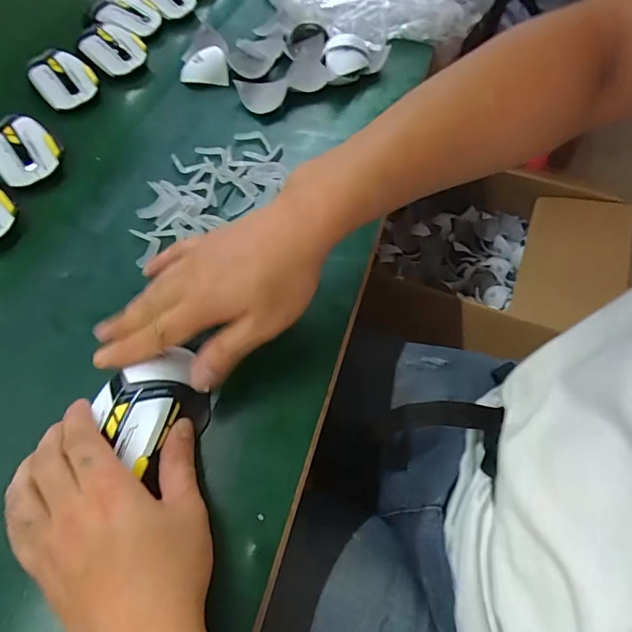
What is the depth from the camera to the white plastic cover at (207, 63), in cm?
56.5
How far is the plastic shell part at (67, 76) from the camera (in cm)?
54.8
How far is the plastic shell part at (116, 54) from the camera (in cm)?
58.2
